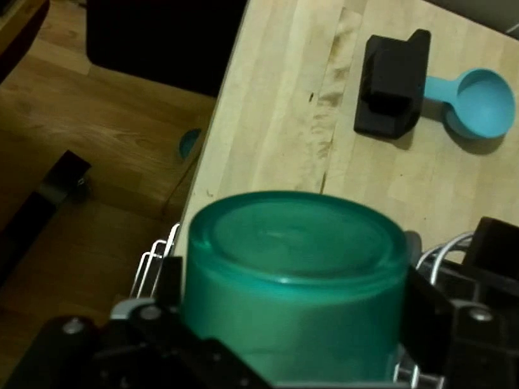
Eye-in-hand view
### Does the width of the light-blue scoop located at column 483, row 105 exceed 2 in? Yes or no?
yes

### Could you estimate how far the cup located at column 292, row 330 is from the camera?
5.2 in

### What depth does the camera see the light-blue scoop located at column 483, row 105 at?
18.7 in

